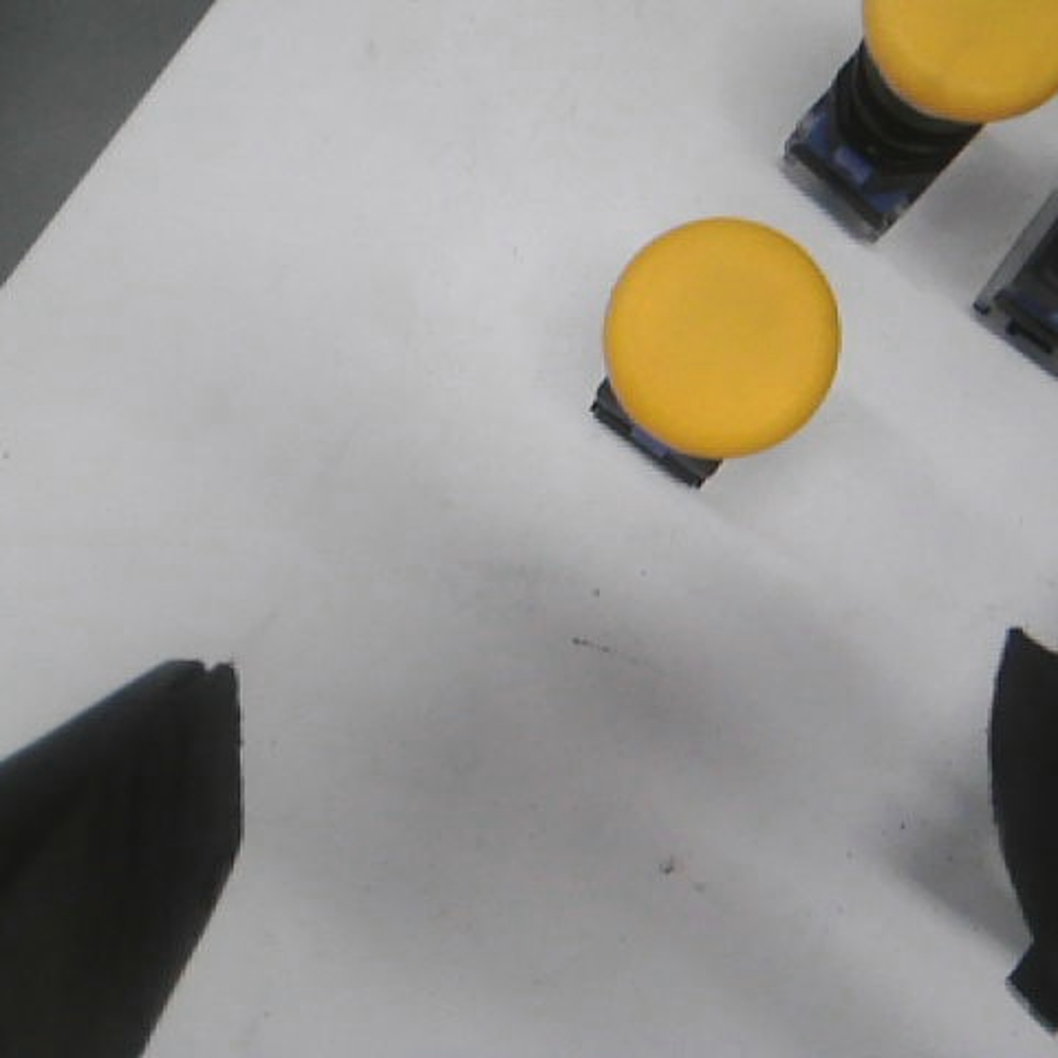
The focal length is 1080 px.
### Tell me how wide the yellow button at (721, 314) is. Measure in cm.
About 3.7 cm.

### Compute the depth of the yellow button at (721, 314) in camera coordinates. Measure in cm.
About 17.4 cm.

